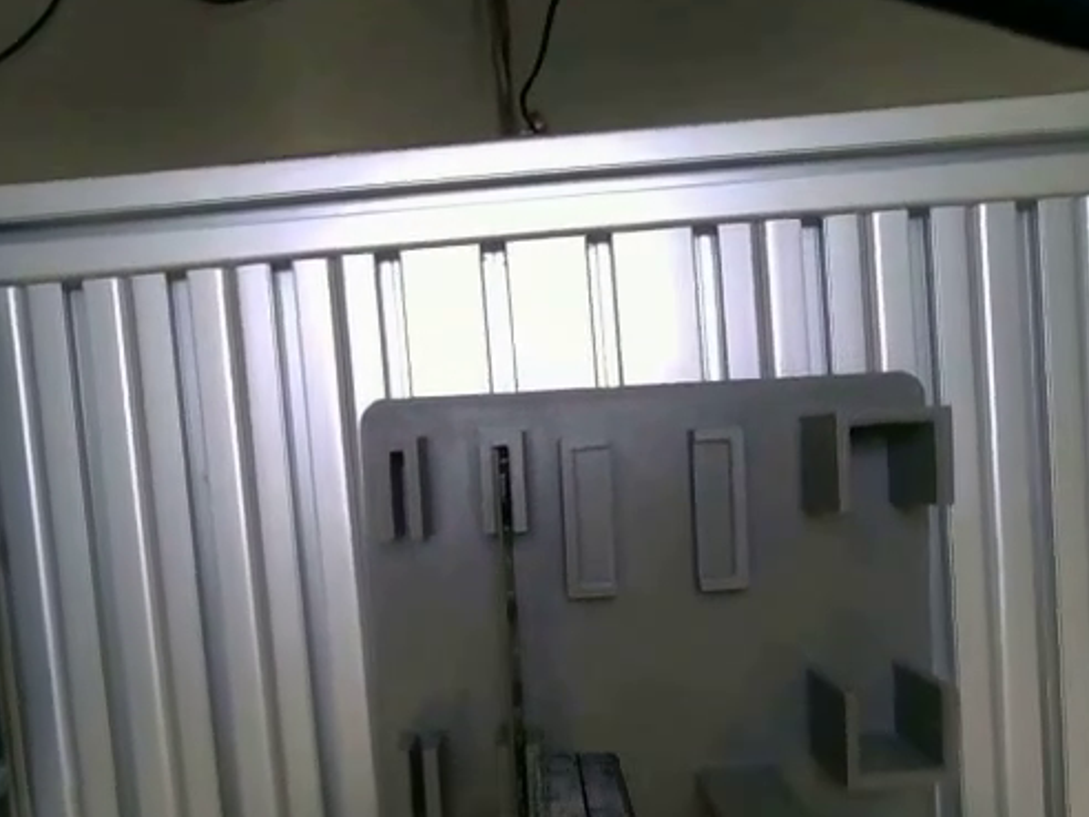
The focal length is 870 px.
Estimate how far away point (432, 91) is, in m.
1.140
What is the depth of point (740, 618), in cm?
32.1
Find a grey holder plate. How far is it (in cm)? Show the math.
Position in the image: (722, 536)
Endpoints: (368, 625), (927, 592)
Apparent size = sqrt((927 - 368)^2 + (625 - 592)^2) = 560 px
Real size: about 20.8 cm
Distance = focal length * real size / apparent size = 870 * 20.8 / 560 = 32.3 cm
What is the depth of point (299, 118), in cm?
114.2
